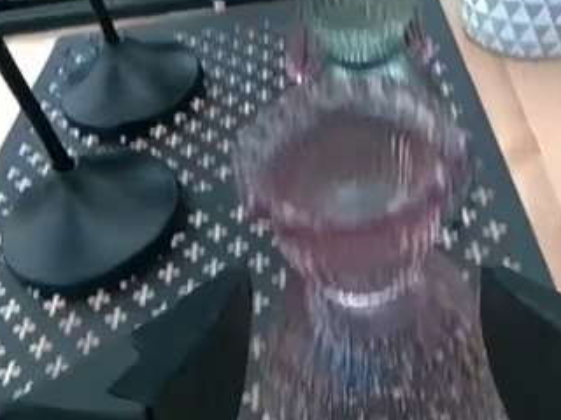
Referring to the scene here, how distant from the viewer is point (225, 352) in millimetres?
87

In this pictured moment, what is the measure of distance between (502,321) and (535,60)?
1.437 feet

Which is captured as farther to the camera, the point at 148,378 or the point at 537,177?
the point at 537,177

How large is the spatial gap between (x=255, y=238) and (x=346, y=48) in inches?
3.08

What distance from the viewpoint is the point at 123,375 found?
0.067 metres

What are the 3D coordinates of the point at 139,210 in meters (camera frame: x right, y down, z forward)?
(-0.051, 0.000, 0.210)

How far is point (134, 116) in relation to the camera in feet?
0.844

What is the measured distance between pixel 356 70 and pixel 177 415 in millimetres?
120

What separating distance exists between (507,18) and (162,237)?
36.9 cm

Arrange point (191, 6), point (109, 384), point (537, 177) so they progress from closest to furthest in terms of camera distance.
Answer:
1. point (109, 384)
2. point (537, 177)
3. point (191, 6)

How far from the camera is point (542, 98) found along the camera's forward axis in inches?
16.91

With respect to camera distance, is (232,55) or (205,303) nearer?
(205,303)

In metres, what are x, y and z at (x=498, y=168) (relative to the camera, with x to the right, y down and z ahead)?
(0.081, -0.015, 0.204)

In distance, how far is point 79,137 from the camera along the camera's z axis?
0.874ft

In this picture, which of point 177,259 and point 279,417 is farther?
point 177,259

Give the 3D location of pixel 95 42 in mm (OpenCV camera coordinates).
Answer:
(-102, -93, 319)

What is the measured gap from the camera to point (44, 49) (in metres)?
0.627

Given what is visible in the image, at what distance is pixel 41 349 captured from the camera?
7.42 inches

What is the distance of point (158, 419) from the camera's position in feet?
0.205

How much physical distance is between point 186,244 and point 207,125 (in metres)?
0.068

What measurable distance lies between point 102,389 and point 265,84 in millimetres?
216

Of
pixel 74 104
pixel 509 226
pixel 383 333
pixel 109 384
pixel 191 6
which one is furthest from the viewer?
pixel 191 6

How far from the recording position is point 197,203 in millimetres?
222
